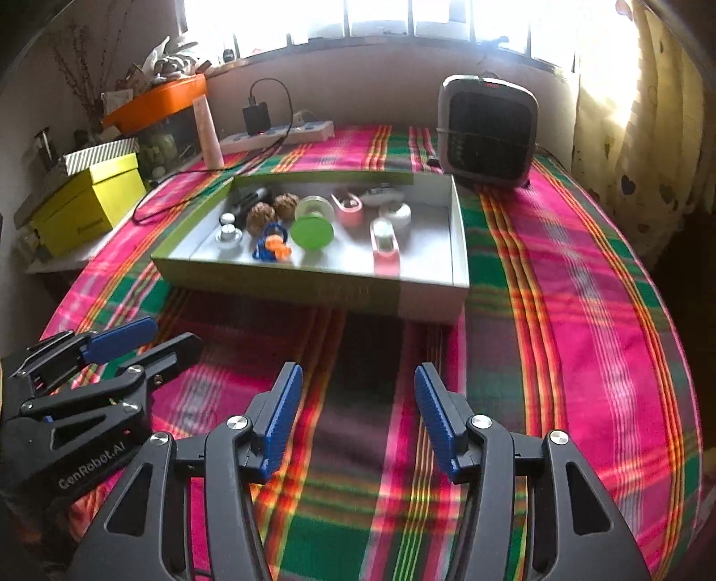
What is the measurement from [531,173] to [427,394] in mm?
414

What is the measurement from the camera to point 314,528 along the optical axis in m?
0.094

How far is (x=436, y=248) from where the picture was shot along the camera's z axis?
21.2cm

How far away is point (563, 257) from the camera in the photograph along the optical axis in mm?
199

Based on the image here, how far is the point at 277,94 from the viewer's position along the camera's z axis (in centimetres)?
50.3

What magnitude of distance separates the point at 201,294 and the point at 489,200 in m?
0.300

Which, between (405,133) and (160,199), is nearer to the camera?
(160,199)

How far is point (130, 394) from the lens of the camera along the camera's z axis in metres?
0.078

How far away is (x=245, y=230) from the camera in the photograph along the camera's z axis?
0.252 m

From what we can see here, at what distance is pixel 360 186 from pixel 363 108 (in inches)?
16.13

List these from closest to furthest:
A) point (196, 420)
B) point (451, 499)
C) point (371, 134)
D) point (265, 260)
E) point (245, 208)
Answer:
1. point (451, 499)
2. point (196, 420)
3. point (265, 260)
4. point (245, 208)
5. point (371, 134)

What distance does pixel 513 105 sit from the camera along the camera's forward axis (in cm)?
20.3

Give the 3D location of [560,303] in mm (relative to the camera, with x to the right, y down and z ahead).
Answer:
(156, 3, 168)

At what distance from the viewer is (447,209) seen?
0.249 metres

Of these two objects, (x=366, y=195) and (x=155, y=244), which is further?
(x=155, y=244)

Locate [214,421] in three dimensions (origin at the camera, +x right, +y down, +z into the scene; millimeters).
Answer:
(-81, 70, 133)

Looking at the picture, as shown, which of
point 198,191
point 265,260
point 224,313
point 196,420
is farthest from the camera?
point 198,191

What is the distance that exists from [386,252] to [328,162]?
0.246 metres

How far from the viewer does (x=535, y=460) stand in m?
0.058

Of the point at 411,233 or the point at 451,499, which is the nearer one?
the point at 451,499

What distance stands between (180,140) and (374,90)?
1.529ft

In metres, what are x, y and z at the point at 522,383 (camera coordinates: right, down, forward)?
(0.097, 0.049, 0.134)

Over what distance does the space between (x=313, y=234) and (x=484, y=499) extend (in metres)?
0.199
